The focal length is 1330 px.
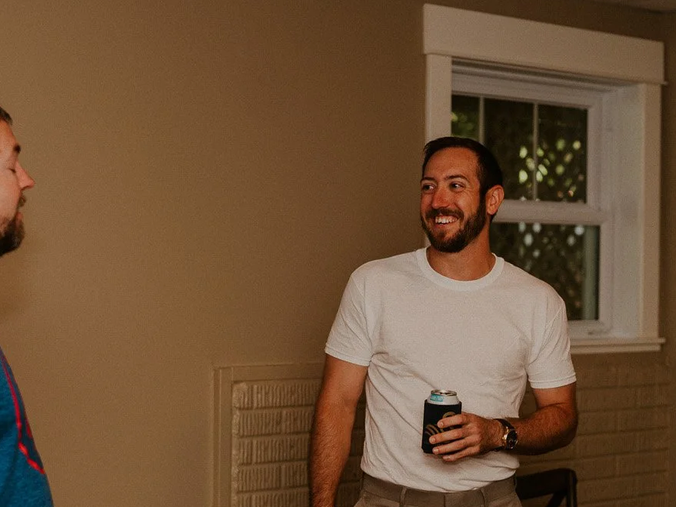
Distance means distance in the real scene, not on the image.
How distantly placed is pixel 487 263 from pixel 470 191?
21cm

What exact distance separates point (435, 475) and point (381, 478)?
138 mm

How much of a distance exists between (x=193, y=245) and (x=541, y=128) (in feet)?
5.37

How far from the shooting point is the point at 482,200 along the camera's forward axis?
323 centimetres

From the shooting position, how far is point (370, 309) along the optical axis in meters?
3.21

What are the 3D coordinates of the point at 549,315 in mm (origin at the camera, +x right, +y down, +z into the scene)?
(524, 154, 3282)

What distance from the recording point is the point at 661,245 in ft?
16.7

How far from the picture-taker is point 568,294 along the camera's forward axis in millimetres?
5025

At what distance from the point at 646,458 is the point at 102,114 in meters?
2.50

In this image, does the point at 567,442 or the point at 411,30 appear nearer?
the point at 567,442

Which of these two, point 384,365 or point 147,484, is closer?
point 384,365

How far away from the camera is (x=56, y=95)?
11.9 feet

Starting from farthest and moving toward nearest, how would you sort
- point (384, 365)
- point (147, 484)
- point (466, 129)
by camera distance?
point (466, 129) > point (147, 484) > point (384, 365)

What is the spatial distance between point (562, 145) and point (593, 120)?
20 cm

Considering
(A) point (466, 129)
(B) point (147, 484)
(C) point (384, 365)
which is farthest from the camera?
(A) point (466, 129)

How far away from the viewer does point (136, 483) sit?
3.76m

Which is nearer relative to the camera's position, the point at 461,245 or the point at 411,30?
the point at 461,245

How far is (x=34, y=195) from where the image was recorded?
3580 mm

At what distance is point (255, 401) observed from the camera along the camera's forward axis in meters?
3.93

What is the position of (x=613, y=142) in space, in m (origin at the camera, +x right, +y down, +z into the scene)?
(1.05, -0.42, 5.07)

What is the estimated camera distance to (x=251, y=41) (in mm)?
4002

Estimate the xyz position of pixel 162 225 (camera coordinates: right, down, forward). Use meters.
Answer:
(-0.50, -0.08, 3.81)

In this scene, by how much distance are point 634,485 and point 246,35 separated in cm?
226
